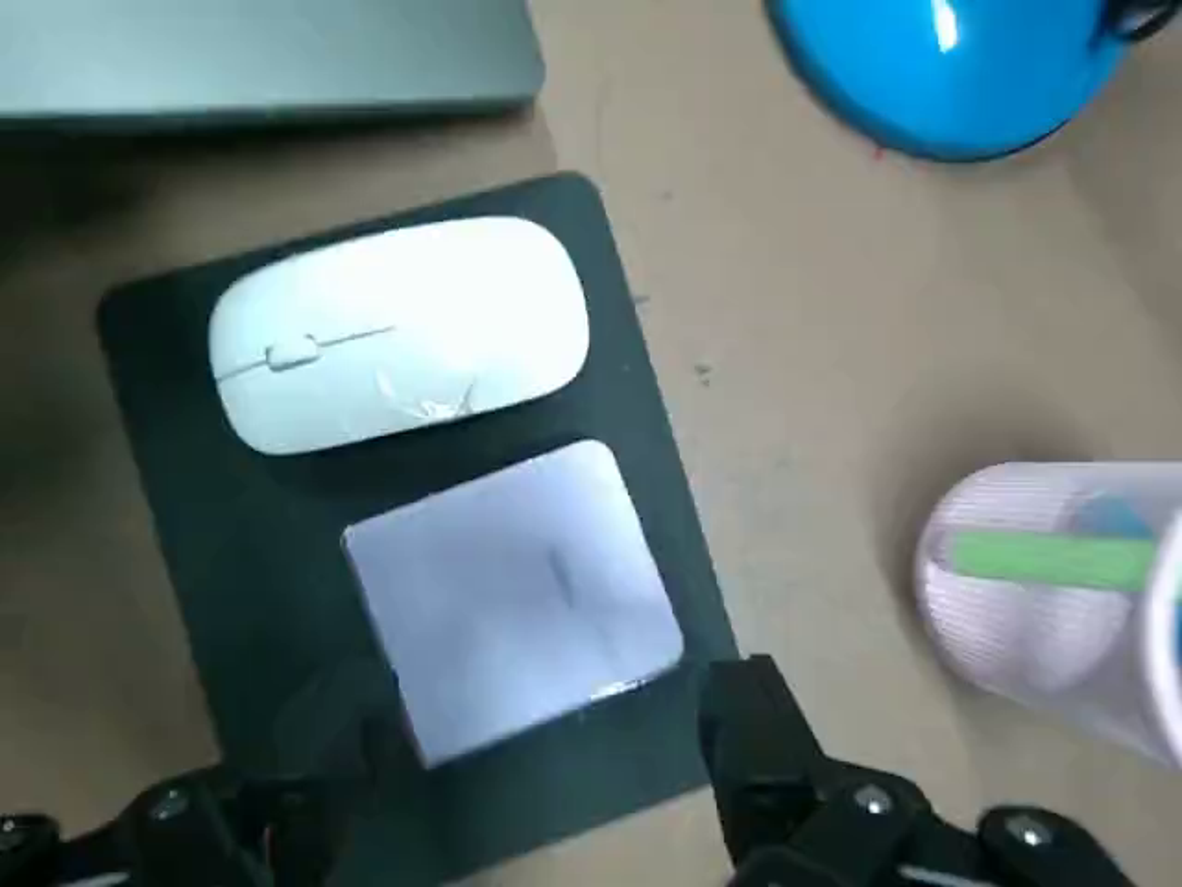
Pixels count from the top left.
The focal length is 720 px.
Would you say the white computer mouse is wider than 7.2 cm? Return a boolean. False
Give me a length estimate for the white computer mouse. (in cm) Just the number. 11.1
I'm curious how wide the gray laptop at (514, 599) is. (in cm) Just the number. 8.5
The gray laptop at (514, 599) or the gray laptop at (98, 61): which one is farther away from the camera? gray laptop at (514, 599)
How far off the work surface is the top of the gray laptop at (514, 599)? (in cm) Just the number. 1.5
